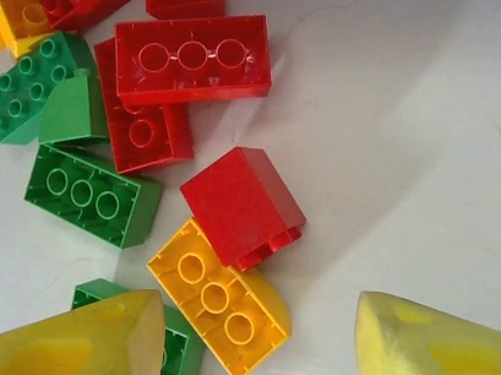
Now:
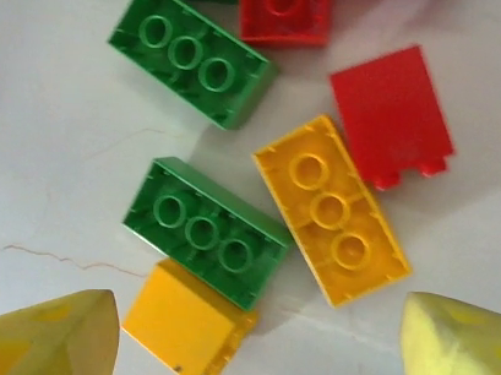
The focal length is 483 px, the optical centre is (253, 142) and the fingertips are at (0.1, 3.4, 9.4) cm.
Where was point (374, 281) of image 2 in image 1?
[262, 350]
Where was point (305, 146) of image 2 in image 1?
[185, 247]
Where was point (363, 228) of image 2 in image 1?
[245, 306]
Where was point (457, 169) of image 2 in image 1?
[316, 234]
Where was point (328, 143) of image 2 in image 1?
[201, 241]
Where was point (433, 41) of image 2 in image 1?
[270, 133]
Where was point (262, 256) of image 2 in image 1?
[175, 350]
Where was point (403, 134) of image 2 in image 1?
[244, 221]
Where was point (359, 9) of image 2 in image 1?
[212, 121]
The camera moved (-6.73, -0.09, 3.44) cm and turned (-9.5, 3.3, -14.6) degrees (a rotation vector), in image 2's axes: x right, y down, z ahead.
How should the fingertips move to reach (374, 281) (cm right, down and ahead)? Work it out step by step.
Match in image 1: (262, 350)
Lens distortion: small
With the camera's turn undone = (262, 350) rotated by (9.5, -3.3, 14.6) degrees = (194, 254)
Disparity in x = 194 - 374 = -180 px
Pixels from centre = 194 - 253 = -59 px
Depth = (focal length · move right - pixels from centre · move ahead) / disparity = (483 · (-6.73) - (-59) · 3.44) / (-180) = (-3250.59 - (-202.96)) / (-180) = -3047.63 / (-180) = 16.9 cm
Right of the camera = (x - centre x) · depth / focal length = (374 - 253) · 16.9 / 483 = 4.2 cm
Down from the camera = (y - centre y) · depth / focal length = (281 - 142) · 16.9 / 483 = 4.9 cm
Offset = (right, down, depth) - fingertips = (4.2, 4.9, 16.9) - (0.1, 3.4, 9.4) = (4.1, 1.5, 7.5) cm
Would the fingertips close on that exact spot? no
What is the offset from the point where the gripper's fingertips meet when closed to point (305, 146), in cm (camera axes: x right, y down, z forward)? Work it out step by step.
Match in image 1: (185, 247)
Lens distortion: small
With the camera's turn undone = (185, 247) rotated by (9.5, -3.3, 14.6) degrees = (144, 143)
Disparity in x = 144 - 305 = -161 px
Pixels from centre = 144 - 253 = -109 px
Depth = (focal length · move right - pixels from centre · move ahead) / disparity = (483 · (-6.73) - (-109) · 3.44) / (-161) = (-3250.59 - (-374.96)) / (-161) = -2875.63 / (-161) = 17.9 cm
Right of the camera = (x - centre x) · depth / focal length = (305 - 253) · 17.9 / 483 = 1.9 cm
Down from the camera = (y - centre y) · depth / focal length = (146 - 142) · 17.9 / 483 = 0.1 cm
Offset = (right, down, depth) - fingertips = (1.9, 0.1, 17.9) - (0.1, 3.4, 9.4) = (1.8, -3.3, 8.5) cm
Would the fingertips close on that exact spot? no
